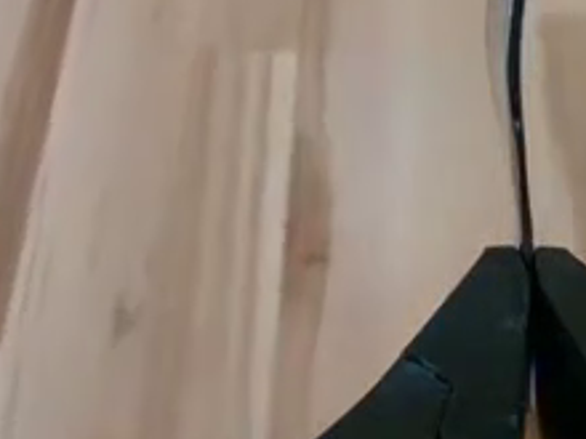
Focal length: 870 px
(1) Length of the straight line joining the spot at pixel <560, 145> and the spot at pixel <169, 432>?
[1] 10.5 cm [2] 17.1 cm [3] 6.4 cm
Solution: [2] 17.1 cm
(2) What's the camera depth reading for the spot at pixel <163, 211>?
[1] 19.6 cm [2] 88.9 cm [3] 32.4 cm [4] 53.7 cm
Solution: [3] 32.4 cm
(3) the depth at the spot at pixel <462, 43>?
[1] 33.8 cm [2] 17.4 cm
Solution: [1] 33.8 cm
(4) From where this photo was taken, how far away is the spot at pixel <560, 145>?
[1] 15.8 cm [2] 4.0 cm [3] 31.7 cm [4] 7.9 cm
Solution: [3] 31.7 cm
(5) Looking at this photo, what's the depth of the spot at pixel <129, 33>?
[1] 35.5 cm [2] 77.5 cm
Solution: [1] 35.5 cm
